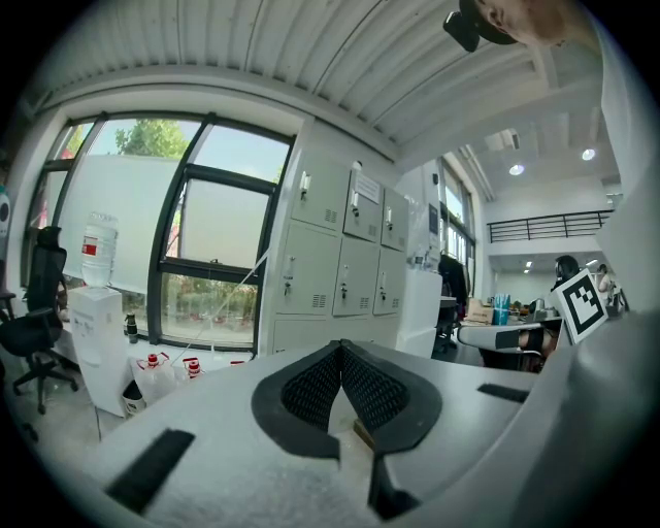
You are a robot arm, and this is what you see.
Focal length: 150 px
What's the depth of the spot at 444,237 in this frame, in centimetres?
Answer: 316.5 centimetres
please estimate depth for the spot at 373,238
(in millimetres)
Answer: 943 millimetres
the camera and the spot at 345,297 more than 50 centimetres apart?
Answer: Yes
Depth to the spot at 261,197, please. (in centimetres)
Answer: 133.5 centimetres
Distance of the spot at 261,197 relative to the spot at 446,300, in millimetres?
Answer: 2322 millimetres
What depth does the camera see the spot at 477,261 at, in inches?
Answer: 166.5 inches
